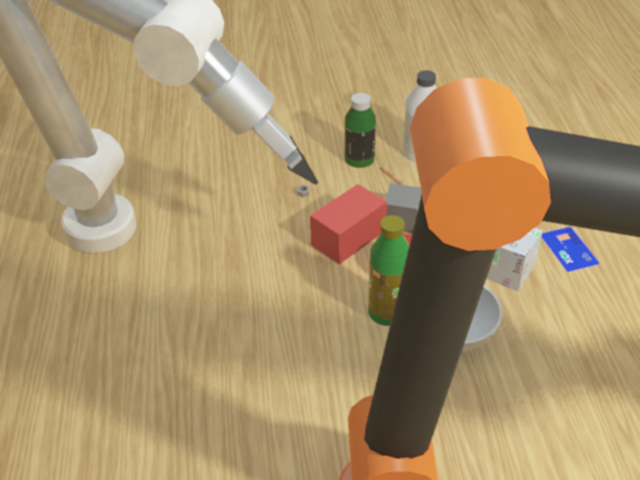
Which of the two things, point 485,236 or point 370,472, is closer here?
point 485,236

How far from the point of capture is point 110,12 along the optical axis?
991 mm

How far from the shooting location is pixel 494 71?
1.625 metres

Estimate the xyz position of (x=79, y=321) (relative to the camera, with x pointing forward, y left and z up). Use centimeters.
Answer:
(117.4, 33.3, -11.3)

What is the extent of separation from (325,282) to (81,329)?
1.134 feet

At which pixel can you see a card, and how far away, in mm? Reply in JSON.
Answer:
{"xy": [569, 249], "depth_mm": 1263}

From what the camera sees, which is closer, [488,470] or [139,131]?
[488,470]

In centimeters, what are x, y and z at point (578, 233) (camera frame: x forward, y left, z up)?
(128.9, -39.3, 1.0)

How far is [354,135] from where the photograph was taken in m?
1.371

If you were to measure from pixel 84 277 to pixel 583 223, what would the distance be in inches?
32.17

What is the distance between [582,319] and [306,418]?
409mm

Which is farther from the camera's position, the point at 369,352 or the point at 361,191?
the point at 361,191

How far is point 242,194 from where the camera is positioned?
4.490 feet

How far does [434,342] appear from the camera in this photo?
716 millimetres

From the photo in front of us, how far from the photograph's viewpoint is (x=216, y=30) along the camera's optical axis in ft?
3.370

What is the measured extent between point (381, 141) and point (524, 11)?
55.8 cm

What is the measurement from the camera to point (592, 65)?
163.5 centimetres

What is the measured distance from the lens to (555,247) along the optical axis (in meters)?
1.266

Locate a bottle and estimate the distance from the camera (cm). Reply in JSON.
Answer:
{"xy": [386, 269], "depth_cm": 108.6}
